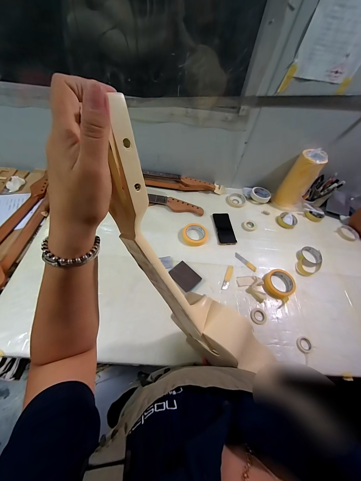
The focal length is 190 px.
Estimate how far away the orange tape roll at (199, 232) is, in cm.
76.5
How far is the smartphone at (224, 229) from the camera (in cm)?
80.6
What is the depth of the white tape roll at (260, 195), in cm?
94.2
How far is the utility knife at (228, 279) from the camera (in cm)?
68.1
